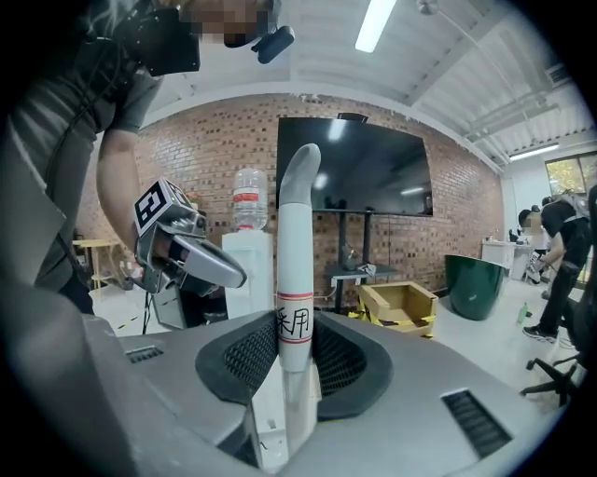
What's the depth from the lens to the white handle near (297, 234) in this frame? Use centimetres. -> 9.2 cm
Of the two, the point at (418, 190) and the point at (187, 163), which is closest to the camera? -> the point at (418, 190)
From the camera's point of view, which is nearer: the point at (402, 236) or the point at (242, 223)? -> the point at (242, 223)
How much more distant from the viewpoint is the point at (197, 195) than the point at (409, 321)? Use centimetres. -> 67.9 cm
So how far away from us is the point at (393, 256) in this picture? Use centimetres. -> 141.5 cm
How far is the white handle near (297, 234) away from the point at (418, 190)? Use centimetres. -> 135.1 cm
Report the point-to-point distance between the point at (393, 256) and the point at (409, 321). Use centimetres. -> 100.4 cm
